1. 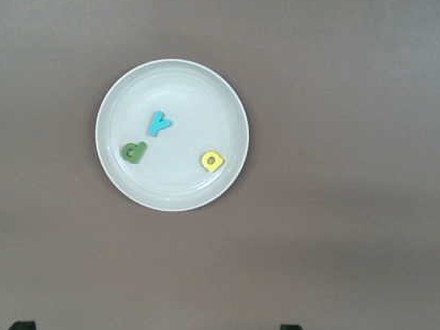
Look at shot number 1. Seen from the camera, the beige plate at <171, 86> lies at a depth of 54.2 cm.
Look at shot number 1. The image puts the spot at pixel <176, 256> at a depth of 59.5 cm.
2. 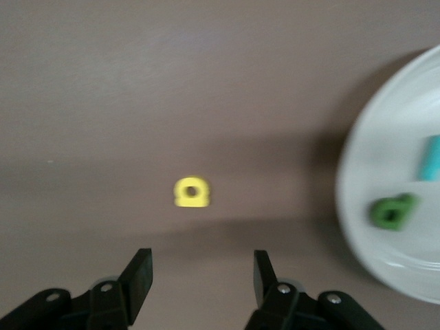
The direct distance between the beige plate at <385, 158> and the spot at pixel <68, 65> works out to 25.3 cm.
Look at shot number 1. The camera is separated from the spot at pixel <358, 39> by 54.5 cm.
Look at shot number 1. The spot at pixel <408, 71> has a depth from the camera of 55.5 cm.
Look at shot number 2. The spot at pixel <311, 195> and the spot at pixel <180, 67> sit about 14.4 cm from each other.
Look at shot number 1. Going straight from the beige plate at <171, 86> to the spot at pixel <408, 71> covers 30.6 cm.
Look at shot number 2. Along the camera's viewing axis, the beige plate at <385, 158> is 19.9 cm out.
